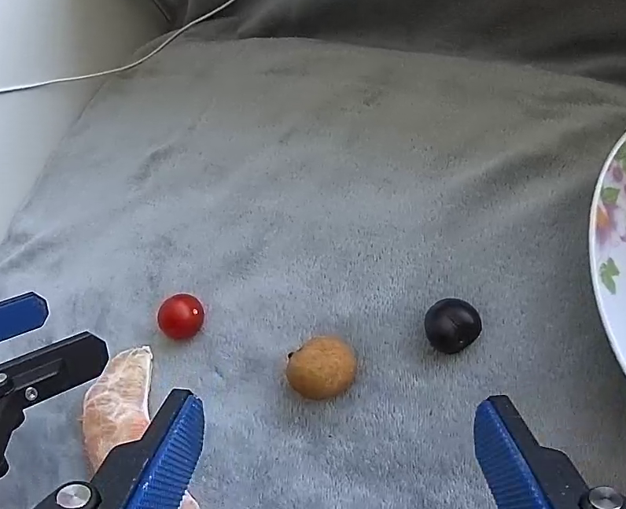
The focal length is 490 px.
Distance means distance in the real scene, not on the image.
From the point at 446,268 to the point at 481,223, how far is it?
28mm

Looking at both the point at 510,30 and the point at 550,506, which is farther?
the point at 510,30

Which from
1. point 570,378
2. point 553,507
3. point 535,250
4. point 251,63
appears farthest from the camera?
point 251,63

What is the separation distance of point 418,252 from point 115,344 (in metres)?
0.181

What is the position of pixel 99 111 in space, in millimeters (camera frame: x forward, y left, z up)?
(401, 196, 132)

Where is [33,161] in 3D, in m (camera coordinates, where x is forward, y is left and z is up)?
(0.390, 0.259, 0.088)

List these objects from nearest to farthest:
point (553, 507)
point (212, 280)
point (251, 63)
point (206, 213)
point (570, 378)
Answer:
point (553, 507)
point (570, 378)
point (212, 280)
point (206, 213)
point (251, 63)

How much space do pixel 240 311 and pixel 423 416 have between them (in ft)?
0.357

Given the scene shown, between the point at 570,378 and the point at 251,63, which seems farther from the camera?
the point at 251,63

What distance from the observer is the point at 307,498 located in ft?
0.621

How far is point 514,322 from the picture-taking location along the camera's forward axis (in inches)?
7.63

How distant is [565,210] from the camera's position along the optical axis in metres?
0.206

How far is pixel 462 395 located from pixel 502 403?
3.63 inches

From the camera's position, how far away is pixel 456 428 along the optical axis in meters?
0.182

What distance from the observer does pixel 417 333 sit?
0.208m

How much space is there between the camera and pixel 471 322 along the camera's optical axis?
188 millimetres

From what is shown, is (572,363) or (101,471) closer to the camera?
(101,471)

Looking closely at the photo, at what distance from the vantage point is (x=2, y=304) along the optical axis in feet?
0.671

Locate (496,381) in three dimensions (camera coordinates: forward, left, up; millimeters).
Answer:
(185, -75, -52)

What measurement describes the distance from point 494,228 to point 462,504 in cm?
12.5

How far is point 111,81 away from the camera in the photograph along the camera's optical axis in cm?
41.7

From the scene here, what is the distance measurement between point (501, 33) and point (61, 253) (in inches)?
13.64

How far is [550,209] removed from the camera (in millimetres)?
209
